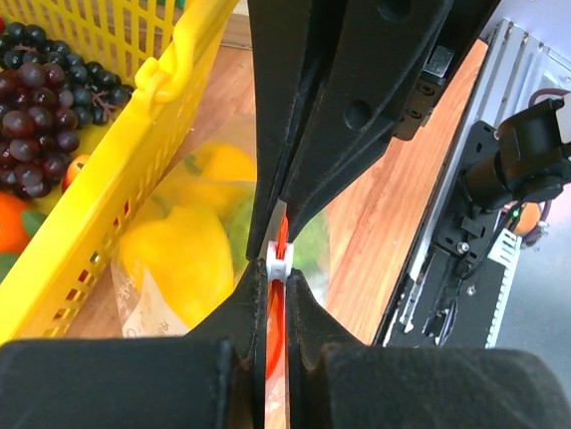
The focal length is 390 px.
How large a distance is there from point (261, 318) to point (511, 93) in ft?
2.07

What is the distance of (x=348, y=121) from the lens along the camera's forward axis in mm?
117

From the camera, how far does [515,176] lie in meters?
0.39

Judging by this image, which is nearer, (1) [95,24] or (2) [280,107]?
(2) [280,107]

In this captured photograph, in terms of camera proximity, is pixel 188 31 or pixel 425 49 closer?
pixel 425 49

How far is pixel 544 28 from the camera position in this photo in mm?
618

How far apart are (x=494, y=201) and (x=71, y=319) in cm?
46.2

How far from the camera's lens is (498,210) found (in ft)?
1.61

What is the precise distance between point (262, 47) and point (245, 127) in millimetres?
334

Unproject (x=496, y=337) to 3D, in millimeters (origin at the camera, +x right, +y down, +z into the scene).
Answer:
(250, 145, 456)

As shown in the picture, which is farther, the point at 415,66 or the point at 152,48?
the point at 152,48

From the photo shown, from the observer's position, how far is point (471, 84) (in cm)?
56.6

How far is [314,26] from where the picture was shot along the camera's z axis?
0.10 m

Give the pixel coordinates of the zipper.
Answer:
[275, 326]

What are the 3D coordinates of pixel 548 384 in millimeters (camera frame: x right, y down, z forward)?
(22, 14, 32)

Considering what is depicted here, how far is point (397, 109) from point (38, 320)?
215 mm

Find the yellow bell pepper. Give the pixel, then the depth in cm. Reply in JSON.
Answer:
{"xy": [188, 256], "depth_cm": 24.5}

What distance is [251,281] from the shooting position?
12.0 centimetres

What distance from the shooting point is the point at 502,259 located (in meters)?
0.49
